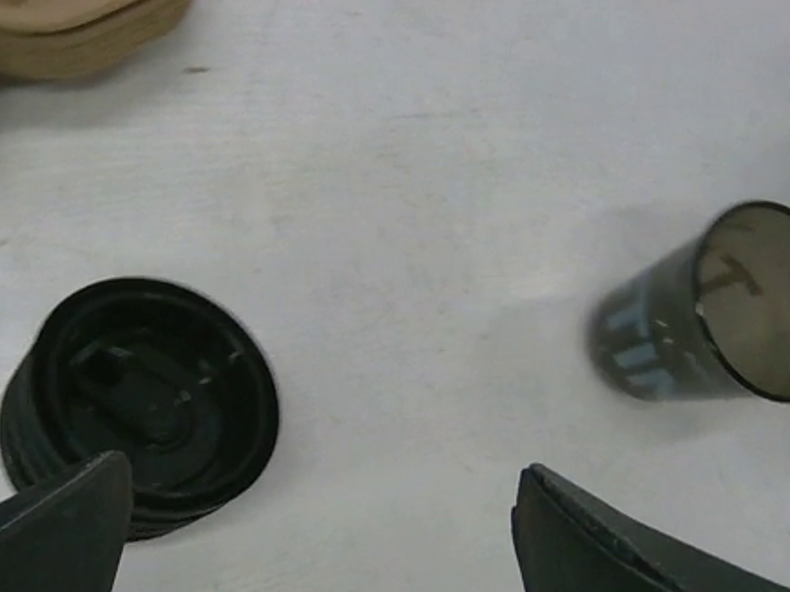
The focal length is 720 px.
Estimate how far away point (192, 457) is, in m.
0.263
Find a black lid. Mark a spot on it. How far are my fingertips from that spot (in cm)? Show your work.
Where the fingertips would meet: at (320, 474), depth ≈ 14.9 cm
Black lid: at (140, 370), depth ≈ 26.4 cm
Forward = object depth − fingertip depth = 26.4 − 14.9 = 11.5 cm
Right of the fingertips ≈ -7.0 cm
Down from the fingertips ≈ -2.5 cm
Distance = √(forward² + right² + down²) = √(11.5² + (-7.0)² + (-2.5)²) = 13.7 cm
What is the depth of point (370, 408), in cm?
34.8
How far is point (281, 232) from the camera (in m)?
0.347
